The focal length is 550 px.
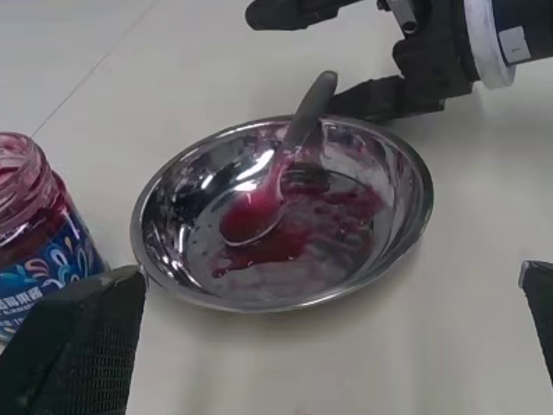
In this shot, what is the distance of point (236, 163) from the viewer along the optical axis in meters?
0.30

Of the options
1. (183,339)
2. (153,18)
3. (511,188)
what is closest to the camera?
(183,339)

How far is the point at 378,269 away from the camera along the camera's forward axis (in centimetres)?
21.5

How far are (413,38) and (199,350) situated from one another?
0.558 feet

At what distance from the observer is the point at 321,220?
0.885 feet

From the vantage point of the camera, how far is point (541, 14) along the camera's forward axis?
236 mm

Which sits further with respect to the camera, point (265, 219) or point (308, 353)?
point (265, 219)

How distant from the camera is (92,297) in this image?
3.11 inches

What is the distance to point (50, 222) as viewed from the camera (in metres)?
0.21

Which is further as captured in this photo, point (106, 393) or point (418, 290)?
point (418, 290)

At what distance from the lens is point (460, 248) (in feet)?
0.80

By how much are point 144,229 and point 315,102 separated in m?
0.11

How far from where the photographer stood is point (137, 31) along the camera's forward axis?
1.709 feet

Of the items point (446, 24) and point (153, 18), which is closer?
point (446, 24)

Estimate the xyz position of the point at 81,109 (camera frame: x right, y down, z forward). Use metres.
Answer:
(-0.142, -0.071, 0.413)

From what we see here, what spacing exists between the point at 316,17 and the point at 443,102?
0.08 metres

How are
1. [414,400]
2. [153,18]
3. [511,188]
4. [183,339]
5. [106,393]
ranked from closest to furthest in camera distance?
[106,393], [414,400], [183,339], [511,188], [153,18]

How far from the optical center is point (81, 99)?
0.43m

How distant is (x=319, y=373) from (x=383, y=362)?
0.081ft

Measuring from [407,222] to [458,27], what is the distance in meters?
0.09

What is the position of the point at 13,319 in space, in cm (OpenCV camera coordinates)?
(-10.4, 4.5, 22.0)

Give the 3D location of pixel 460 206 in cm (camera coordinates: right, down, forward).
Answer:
(8.8, 0.0, 26.5)

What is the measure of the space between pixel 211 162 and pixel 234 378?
0.12 meters
